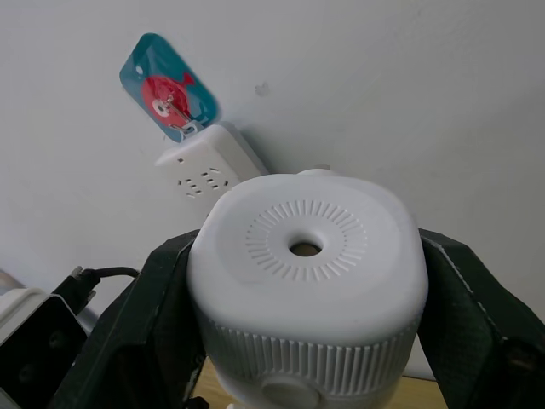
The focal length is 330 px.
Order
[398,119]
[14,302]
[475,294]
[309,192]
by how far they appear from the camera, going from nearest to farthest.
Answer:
[475,294], [309,192], [14,302], [398,119]

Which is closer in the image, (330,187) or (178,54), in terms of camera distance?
(330,187)

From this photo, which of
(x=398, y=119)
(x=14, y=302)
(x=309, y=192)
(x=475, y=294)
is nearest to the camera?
(x=475, y=294)

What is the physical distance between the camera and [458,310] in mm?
66

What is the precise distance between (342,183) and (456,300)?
0.142 feet

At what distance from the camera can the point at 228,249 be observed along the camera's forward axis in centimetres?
7.9

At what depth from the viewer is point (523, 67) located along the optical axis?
19.4 cm

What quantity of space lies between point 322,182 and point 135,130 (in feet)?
1.038

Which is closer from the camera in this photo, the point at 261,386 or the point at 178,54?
the point at 261,386

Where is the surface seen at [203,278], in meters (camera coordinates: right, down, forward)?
(-0.015, 0.016, 0.072)

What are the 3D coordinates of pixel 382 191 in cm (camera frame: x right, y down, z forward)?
(3.1, -0.3, 9.4)

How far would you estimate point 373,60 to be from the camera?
227 mm

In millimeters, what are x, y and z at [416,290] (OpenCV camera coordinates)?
(29, 18, 68)

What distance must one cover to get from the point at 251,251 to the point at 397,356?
3.9 cm

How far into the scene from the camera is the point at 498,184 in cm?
24.3

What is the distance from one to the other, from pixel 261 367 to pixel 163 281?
27 mm

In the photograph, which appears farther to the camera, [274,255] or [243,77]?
[243,77]

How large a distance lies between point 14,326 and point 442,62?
26.6 cm

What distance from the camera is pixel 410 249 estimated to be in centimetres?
7.5

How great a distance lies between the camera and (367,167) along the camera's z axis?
27.4cm

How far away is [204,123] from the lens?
30.9 centimetres

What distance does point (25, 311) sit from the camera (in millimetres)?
141

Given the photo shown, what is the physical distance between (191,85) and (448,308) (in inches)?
10.97
